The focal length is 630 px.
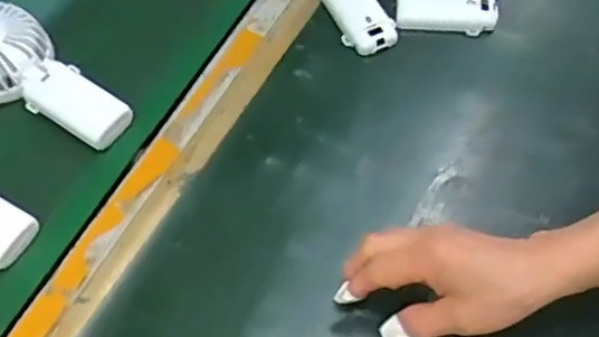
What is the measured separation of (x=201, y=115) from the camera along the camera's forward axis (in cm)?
54.3

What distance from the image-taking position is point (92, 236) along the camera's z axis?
492mm

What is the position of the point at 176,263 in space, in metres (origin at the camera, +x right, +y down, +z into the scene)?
(-0.093, 0.072, 0.480)

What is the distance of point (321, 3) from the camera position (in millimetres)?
601

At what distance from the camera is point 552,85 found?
1.841 feet

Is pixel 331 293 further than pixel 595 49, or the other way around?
pixel 595 49

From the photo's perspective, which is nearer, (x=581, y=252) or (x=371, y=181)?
(x=581, y=252)

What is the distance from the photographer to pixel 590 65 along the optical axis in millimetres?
569

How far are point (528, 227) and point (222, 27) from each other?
1.192ft

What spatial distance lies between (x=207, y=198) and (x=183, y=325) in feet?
0.33

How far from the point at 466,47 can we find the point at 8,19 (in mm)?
417

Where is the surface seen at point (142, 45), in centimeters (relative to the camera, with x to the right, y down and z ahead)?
(-16.5, -13.0, 67.1)

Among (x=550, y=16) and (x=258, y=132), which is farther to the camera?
(x=550, y=16)

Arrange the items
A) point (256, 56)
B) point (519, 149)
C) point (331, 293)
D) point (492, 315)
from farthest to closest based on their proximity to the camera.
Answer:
1. point (256, 56)
2. point (519, 149)
3. point (331, 293)
4. point (492, 315)

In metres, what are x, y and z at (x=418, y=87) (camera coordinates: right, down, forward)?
(0.107, -0.072, 0.555)

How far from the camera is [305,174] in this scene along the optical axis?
1.709 ft

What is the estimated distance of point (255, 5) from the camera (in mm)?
607

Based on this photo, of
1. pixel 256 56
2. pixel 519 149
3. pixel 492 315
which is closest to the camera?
pixel 492 315

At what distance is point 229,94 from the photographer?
21.82 inches

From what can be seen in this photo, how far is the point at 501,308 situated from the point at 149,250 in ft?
0.87

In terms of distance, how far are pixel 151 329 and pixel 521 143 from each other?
333mm

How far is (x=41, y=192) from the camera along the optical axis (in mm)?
579

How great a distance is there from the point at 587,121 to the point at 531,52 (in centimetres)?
8.5
